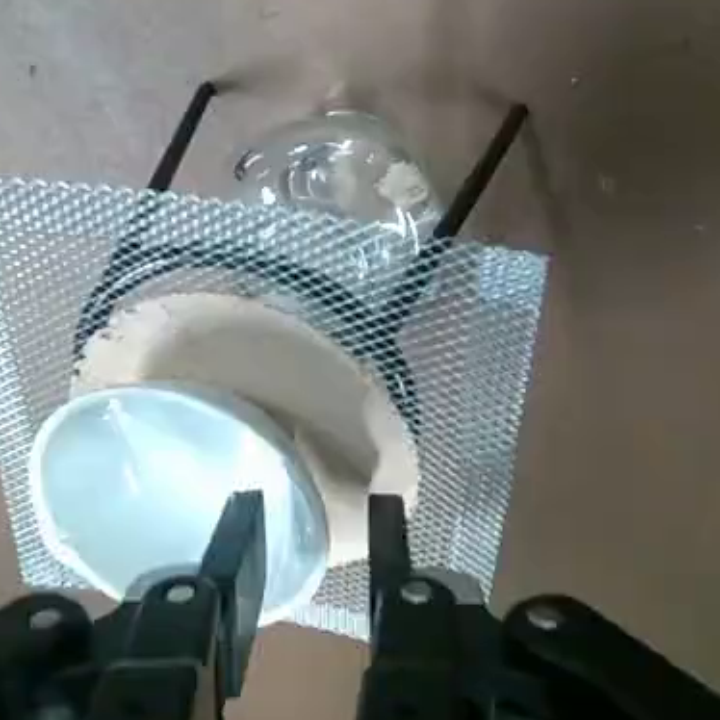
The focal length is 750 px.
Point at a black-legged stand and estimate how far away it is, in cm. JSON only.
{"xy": [480, 170], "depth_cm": 21.2}
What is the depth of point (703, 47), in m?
0.228
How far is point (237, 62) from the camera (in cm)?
26.1
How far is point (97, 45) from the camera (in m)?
0.268
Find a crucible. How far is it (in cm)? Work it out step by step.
Pixel: (162, 488)
Opposite edges: (30, 481), (321, 506)
Apparent size = sqrt((321 - 30)^2 + (506 - 481)^2) = 292 px
Real size: about 6.4 cm
Distance from the camera = focal length * real size / apparent size = 750 * 6.4 / 292 = 16.4 cm
